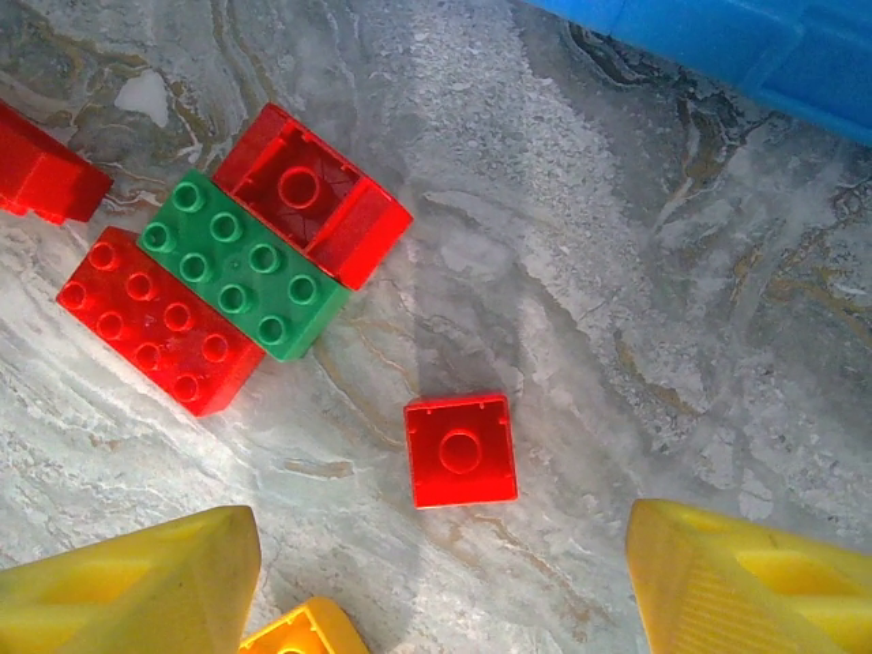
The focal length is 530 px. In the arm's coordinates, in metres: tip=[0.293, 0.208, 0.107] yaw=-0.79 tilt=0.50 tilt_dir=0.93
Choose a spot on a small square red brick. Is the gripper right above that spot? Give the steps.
Small square red brick: at (462, 451)
Where the gripper would land: (460, 454)
Error right in the picture ≈ 0.001 m
Error up in the picture ≈ 0.001 m
Picture right, in the arm's axes = (cos(yaw), sin(yaw)) = (cos(-0.79), sin(-0.79)) = (0.704, -0.710)
Picture up, in the arm's axes = (-sin(yaw), cos(yaw)) = (0.710, 0.704)
Move = error right * picture right + error up * picture up = 0.001 * (0.704, -0.710) + 0.001 * (0.710, 0.704) = (0.001, 0.000) m
Goal = tip + move = (0.293, 0.208) + (0.001, 0.000) = (0.294, 0.208) m
Length of the move = sqrt(0.001^2 + 0.000^2) = 0.001 m
Lined up (within 0.02 m)? 0.001 < 0.02, so yes
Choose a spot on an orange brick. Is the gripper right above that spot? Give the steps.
Orange brick: at (307, 631)
Where the gripper would land: (460, 454)
Error right in the picture ≈ -0.050 m
Error up in the picture ≈ -0.058 m
Picture right, in the arm's axes = (cos(yaw), sin(yaw)) = (cos(-0.79), sin(-0.79)) = (0.704, -0.710)
Picture up, in the arm's axes = (-sin(yaw), cos(yaw)) = (0.710, 0.704)
Move = error right * picture right + error up * picture up = -0.050 * (0.704, -0.710) + (-0.058) * (0.710, 0.704) = (-0.076, -0.005) m
Goal = tip + move = (0.293, 0.208) + (-0.076, -0.005) = (0.217, 0.203) m
Length of the move = sqrt((-0.076)^2 + (-0.005)^2) = 0.076 m
Lined up (within 0.02 m)? 0.076 >= 0.02, so no
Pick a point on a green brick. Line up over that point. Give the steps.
Green brick: at (239, 279)
Where the gripper would land: (460, 454)
Error right in the picture ≈ -0.070 m
Error up in the picture ≈ 0.055 m
Picture right, in the arm's axes = (cos(yaw), sin(yaw)) = (cos(-0.79), sin(-0.79)) = (0.704, -0.710)
Picture up, in the arm's axes = (-sin(yaw), cos(yaw)) = (0.710, 0.704)
Move = error right * picture right + error up * picture up = -0.070 * (0.704, -0.710) + 0.055 * (0.710, 0.704) = (-0.010, 0.088) m
Goal = tip + move = (0.293, 0.208) + (-0.010, 0.088) = (0.283, 0.296) m
Length of the move = sqrt((-0.010)^2 + 0.088^2) = 0.089 m
Lined up to begin with (within 0.02 m)? 0.089 >= 0.02, so no
